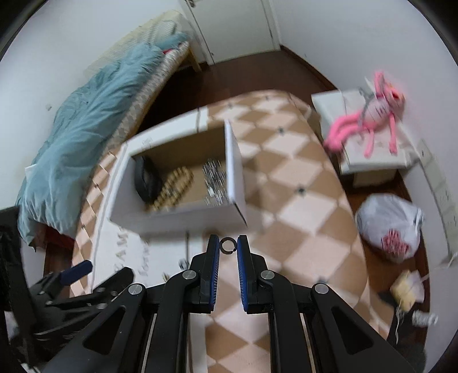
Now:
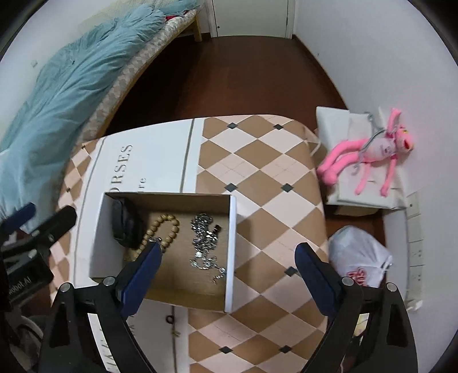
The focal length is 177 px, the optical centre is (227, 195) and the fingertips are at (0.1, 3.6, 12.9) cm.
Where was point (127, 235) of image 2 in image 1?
[148, 190]
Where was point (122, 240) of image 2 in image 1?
[143, 194]
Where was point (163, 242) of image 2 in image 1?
[179, 190]
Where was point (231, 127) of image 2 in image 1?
[230, 107]
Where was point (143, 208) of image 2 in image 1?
[161, 168]
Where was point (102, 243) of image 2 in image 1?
[125, 194]
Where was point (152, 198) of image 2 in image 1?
[167, 150]
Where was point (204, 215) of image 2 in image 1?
[212, 159]
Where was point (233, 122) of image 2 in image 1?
[230, 102]
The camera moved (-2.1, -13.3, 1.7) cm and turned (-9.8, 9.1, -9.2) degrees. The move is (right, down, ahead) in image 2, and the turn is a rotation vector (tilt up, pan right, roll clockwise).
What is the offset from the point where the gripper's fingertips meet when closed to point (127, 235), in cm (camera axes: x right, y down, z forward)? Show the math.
Match in image 1: (148, 190)
Lens distortion: too large to triangulate
Depth ~ 20.5 cm
Right of the camera ~ -13.4 cm
Down from the camera ~ 5.4 cm
Offset = (right, down, depth) - fingertips = (-13.4, 5.4, 20.5) - (0.1, 3.6, 12.9) = (-13.5, 1.8, 7.6) cm
Between the fingers? no
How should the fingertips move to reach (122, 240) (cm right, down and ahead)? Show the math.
Match in image 1: (143, 194)
Lens distortion: too large to triangulate
Depth ~ 20.0 cm
Right of the camera ~ -14.0 cm
Down from the camera ~ 6.1 cm
Offset = (right, down, depth) - fingertips = (-14.0, 6.1, 20.0) - (0.1, 3.6, 12.9) = (-14.1, 2.5, 7.1) cm
Between the fingers? no
